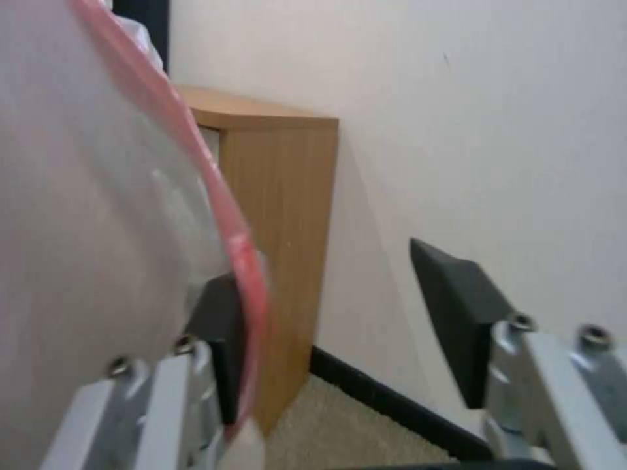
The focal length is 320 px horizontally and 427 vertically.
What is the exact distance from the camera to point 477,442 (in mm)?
602

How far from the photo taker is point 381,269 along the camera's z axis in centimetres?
64.4

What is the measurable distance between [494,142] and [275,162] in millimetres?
361

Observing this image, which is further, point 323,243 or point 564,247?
point 323,243

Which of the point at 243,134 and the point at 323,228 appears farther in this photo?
the point at 323,228

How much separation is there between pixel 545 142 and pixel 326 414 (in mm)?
545

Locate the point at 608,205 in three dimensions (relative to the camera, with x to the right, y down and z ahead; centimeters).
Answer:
(43.7, -3.6, 46.1)

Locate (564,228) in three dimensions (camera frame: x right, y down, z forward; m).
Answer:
(0.396, -0.011, 0.491)

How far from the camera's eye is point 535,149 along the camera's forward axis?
491mm

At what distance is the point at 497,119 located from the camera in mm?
509

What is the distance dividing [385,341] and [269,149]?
0.410 m

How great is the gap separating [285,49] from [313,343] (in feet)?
1.626

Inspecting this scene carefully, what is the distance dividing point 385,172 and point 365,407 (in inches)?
15.25

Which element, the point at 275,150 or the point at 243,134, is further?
the point at 275,150

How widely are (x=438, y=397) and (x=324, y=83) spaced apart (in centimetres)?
52.6

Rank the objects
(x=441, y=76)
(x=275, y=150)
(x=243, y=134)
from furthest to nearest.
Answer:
1. (x=441, y=76)
2. (x=275, y=150)
3. (x=243, y=134)

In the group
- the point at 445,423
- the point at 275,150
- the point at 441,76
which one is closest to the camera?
the point at 275,150

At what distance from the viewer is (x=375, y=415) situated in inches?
26.78

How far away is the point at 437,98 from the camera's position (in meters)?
0.545

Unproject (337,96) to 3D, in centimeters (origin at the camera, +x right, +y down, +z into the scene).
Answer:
(4.9, -21.1, 62.5)

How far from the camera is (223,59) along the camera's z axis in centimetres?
73.4

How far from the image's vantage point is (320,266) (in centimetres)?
68.0

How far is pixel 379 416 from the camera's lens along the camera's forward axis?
2.235 feet
